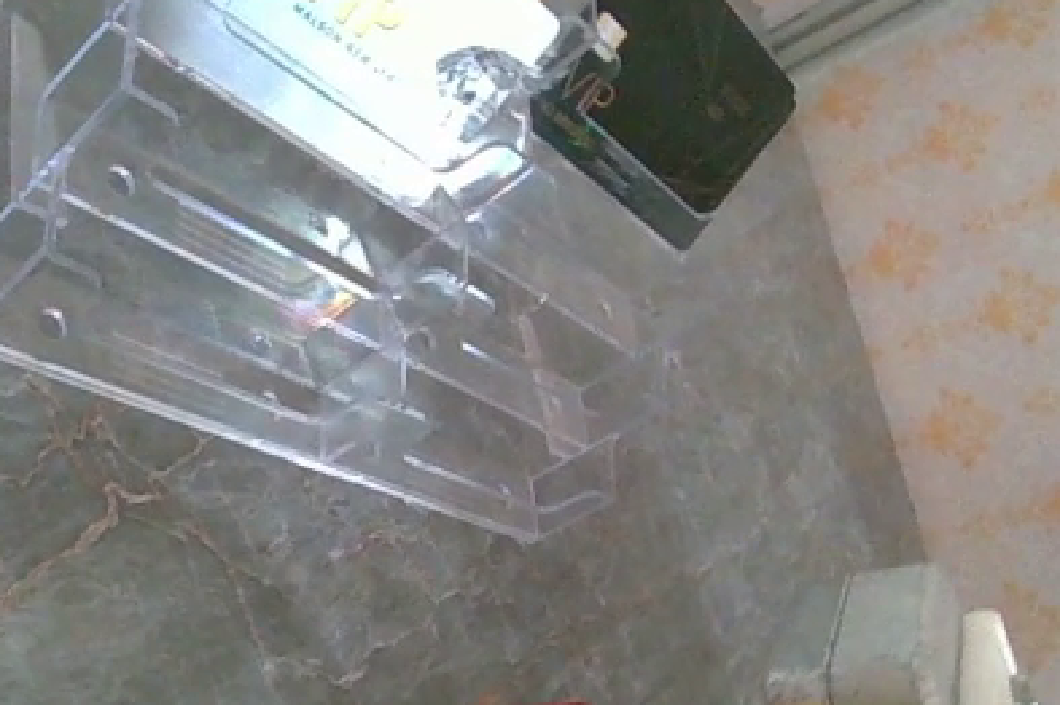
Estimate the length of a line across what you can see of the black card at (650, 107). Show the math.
Physical size ≈ 5.6 cm
Edges: (595, 179), (729, 7)
Size in the image = √((729 - 595)² + (179 - 7)²) = 218 px
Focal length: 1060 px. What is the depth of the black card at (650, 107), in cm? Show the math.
Depth = focal length × physical size / size in the image = 1060 × 5.6 / 218 = 27.2 cm
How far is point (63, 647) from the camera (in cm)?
20.4
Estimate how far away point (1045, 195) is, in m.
0.74
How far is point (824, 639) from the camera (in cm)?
15.6
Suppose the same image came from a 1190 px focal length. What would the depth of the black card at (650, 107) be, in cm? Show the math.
Depth = focal length × physical size / size in the image = 1190 × 5.6 / 218 = 30.6 cm
